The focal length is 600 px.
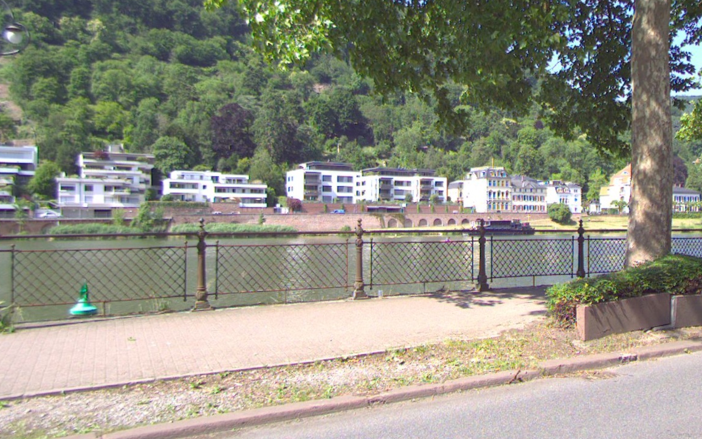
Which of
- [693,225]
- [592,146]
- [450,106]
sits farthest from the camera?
[592,146]

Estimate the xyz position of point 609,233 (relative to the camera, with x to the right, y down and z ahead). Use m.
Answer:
(5.67, 0.32, 12.48)

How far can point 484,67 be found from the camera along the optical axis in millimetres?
8457

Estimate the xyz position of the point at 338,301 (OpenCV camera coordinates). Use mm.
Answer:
(-159, 1222, 9414)

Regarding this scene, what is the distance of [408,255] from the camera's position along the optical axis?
1062 cm

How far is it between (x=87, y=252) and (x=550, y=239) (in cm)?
811

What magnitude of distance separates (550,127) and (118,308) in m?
13.0

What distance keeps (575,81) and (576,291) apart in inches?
428

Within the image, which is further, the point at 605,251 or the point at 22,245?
the point at 605,251

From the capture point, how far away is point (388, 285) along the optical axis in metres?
10.9

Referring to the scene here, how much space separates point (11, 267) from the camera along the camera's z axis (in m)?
8.46

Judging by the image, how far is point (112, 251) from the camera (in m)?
8.89

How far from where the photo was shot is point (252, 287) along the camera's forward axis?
9.53m

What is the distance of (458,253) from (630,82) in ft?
14.0

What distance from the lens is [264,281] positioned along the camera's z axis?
31.7 ft

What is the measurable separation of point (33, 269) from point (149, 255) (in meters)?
1.38

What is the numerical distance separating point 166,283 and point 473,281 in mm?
5257

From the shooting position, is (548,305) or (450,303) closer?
(548,305)

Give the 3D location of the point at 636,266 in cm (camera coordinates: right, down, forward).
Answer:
(373, 60, 741)

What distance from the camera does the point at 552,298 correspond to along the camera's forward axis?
7.16 m

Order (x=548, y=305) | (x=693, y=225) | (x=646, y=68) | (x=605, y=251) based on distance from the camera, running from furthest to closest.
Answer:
(x=693, y=225), (x=605, y=251), (x=646, y=68), (x=548, y=305)

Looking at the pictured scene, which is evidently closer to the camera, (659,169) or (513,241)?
(659,169)

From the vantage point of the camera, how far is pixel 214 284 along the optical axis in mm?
9643
